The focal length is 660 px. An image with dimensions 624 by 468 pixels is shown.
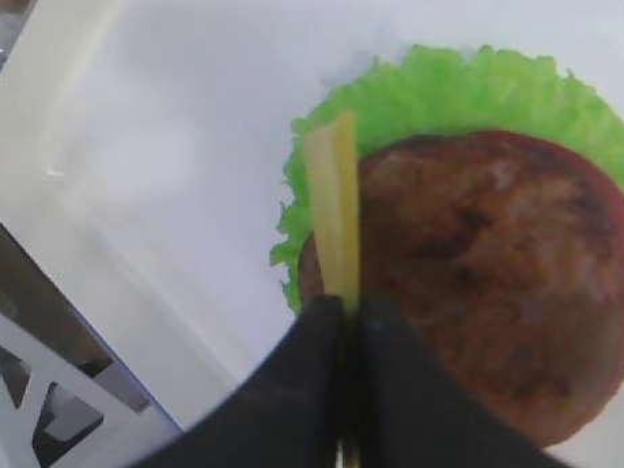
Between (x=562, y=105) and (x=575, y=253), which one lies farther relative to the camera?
(x=562, y=105)

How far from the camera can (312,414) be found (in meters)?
0.078

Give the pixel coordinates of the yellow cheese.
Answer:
(336, 196)

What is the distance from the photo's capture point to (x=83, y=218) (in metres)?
0.286

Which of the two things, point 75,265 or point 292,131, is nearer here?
point 292,131

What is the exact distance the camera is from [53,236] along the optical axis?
0.916 ft

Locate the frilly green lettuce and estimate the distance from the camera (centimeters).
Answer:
[483, 91], 18.8 centimeters

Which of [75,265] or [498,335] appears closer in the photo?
[498,335]

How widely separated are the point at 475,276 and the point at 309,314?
0.250ft

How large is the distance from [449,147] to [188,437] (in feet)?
0.385

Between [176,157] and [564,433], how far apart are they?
0.171 meters

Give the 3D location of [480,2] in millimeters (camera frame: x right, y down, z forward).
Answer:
(53, -73, 204)

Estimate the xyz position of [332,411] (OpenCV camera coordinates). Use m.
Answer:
(0.003, 0.027, 0.102)

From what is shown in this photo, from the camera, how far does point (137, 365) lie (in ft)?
0.840

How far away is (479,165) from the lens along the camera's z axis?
0.541 feet

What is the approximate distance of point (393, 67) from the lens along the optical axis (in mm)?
201

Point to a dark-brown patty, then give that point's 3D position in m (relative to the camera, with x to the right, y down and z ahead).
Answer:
(511, 270), at (0.051, 0.009, 0.166)

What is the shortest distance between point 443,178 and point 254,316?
111 mm

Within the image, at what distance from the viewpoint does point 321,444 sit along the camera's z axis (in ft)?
0.252

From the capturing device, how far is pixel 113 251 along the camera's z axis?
282mm
